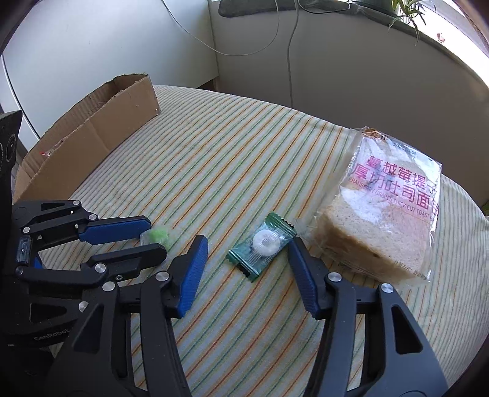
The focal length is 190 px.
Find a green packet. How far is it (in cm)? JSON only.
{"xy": [252, 255], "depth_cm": 11.5}
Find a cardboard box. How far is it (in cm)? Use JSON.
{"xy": [97, 124], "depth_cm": 16.0}
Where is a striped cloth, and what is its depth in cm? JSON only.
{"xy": [218, 162], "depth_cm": 17.2}
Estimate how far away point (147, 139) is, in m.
0.204
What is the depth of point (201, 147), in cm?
18.5
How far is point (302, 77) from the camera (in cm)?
45.4
